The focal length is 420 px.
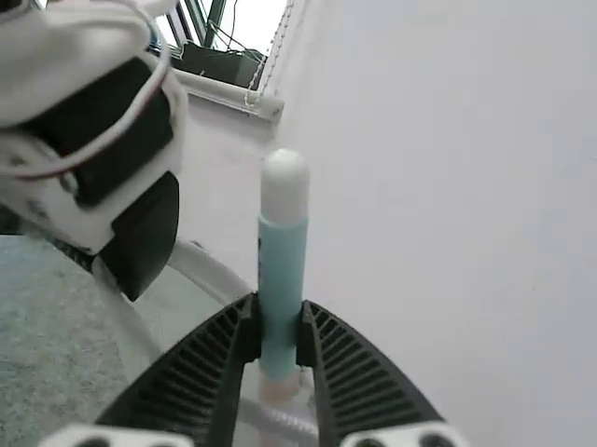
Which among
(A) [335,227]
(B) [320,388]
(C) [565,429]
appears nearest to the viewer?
(B) [320,388]

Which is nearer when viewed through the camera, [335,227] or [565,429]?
[565,429]

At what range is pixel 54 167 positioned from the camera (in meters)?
0.095

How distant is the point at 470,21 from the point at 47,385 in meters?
0.487

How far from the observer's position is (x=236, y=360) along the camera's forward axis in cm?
10.3

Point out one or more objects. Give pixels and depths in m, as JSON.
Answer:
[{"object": "pale teal pen", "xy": [282, 270], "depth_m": 0.116}]

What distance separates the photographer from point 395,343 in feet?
1.455

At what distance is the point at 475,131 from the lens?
40.9 cm

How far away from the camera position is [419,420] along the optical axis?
3.13 inches

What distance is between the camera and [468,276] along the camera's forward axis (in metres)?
0.404

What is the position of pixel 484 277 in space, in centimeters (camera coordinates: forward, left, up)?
(39.5, -16.6, -5.0)

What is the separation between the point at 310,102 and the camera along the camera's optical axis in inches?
20.97

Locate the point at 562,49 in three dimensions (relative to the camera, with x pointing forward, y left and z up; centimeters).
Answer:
(36.9, -22.3, 15.3)

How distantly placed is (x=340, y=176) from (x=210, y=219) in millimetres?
236

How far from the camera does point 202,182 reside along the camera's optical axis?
2.134ft

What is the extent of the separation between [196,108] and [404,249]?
1.356 feet

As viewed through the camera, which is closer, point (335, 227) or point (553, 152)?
point (553, 152)

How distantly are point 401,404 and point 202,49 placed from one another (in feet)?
2.337
